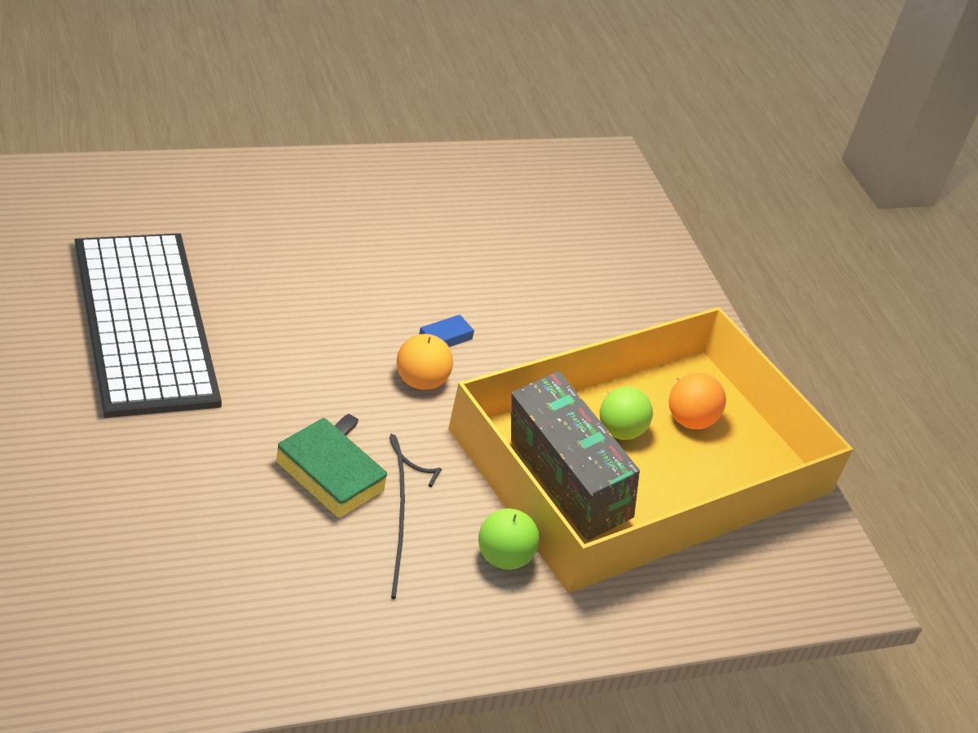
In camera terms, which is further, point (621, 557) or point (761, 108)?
point (761, 108)

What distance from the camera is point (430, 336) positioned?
1741 millimetres

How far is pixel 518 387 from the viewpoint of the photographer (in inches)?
68.88

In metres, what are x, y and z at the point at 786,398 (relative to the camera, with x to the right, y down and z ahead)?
(0.356, 0.039, 1.795)

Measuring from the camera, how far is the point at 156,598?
1496 mm

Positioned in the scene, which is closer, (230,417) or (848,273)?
(230,417)

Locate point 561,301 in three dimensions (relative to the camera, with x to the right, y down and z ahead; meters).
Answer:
(0.093, -0.084, 1.941)

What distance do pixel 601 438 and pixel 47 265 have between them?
0.715 meters

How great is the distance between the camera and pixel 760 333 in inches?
116.24

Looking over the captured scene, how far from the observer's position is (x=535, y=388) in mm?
1675

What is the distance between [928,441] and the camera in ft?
9.203

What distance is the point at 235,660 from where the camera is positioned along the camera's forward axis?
1.459m

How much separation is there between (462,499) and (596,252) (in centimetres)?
50.8

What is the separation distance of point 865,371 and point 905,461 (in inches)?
9.32

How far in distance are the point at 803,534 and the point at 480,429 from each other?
1.282ft

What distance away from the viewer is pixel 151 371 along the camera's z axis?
5.574ft

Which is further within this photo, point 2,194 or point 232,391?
point 2,194
